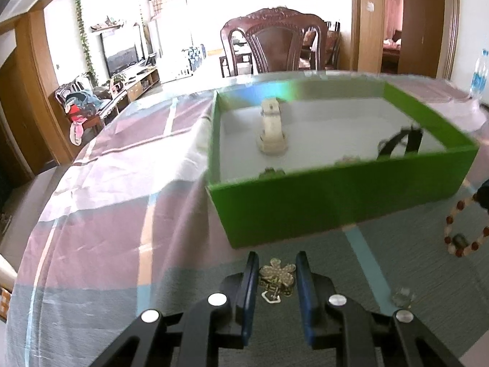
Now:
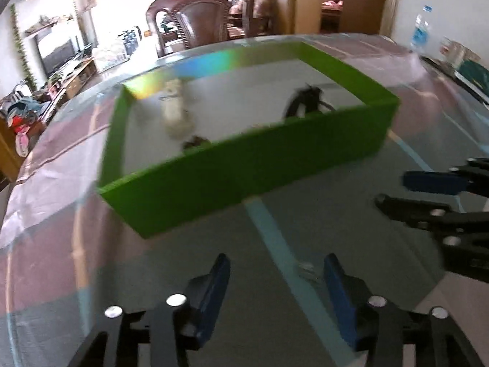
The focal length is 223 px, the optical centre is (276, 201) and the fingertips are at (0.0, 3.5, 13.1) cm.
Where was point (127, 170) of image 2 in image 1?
[223, 175]
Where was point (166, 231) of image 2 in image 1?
[259, 244]
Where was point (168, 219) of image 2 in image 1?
[268, 232]
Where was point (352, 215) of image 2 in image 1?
[437, 252]
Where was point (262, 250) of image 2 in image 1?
[359, 275]
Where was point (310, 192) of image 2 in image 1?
[401, 226]
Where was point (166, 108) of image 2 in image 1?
[266, 123]
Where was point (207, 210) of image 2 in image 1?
[308, 229]
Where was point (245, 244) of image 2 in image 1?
[343, 268]
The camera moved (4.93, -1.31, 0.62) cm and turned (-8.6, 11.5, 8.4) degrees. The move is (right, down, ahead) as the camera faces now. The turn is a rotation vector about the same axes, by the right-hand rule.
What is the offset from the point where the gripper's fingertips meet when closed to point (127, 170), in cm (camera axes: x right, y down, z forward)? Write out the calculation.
Match in image 1: (223, 175)
Lens distortion: too large to triangulate
Depth ≈ 18.2 cm
Right of the camera ≈ -14.7 cm
Down from the camera ≈ -3.1 cm
From the fingertips = (right, down, depth) − fingertips = (-14.7, -3.1, 18.2) − (0.0, 3.5, 13.1) = (-14.7, -6.6, 5.1) cm
Between the fingers? no
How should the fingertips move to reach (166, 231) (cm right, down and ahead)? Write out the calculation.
Match in image 1: (259, 244)
Lens distortion: too large to triangulate
Depth ≈ 17.9 cm
Right of the camera ≈ -9.7 cm
Down from the camera ≈ 2.6 cm
From the fingertips = (right, down, depth) − fingertips = (-9.7, 2.6, 17.9) − (0.0, 3.5, 13.1) = (-9.7, -0.9, 4.8) cm
Between the fingers? no
